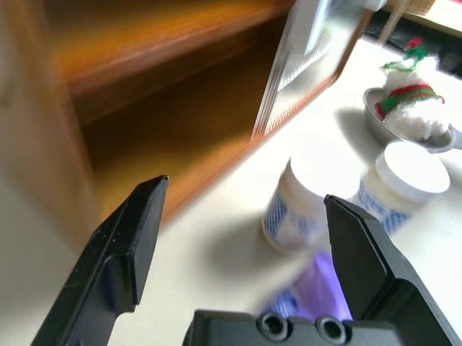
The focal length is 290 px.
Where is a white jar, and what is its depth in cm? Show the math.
Location: (406, 176)
Opposite edges: (375, 162), (424, 205)
Apparent size = √((424 - 375)² + (205 - 162)²) = 65 px
True size ≈ 4.8 cm
Depth = focal length × true size / apparent size = 290 × 4.8 / 65 = 21.4 cm
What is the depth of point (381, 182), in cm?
22.7
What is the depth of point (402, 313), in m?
0.07
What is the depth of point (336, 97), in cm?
45.8
